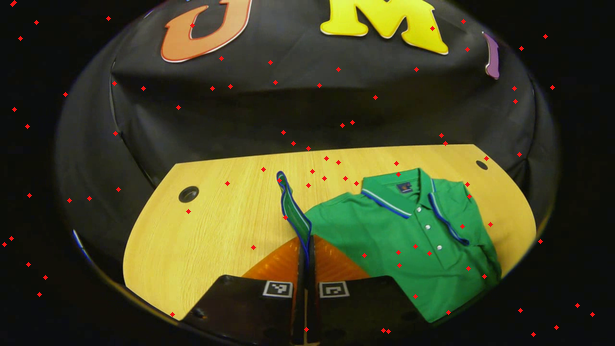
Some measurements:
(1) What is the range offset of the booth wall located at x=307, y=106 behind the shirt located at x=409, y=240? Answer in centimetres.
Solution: 12.5 centimeters
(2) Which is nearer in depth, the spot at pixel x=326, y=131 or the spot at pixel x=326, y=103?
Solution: the spot at pixel x=326, y=103
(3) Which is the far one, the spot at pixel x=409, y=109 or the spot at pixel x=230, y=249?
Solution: the spot at pixel x=409, y=109
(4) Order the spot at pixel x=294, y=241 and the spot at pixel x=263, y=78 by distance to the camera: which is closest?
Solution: the spot at pixel x=294, y=241
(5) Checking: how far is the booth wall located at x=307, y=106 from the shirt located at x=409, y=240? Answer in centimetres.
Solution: 34.0 centimeters
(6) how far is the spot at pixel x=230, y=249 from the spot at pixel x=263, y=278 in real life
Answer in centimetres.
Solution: 14.2 centimeters
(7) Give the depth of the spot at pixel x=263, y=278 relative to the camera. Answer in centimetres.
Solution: 7.3 centimeters
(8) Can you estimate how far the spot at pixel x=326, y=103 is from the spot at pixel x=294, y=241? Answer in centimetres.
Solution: 30.0 centimeters
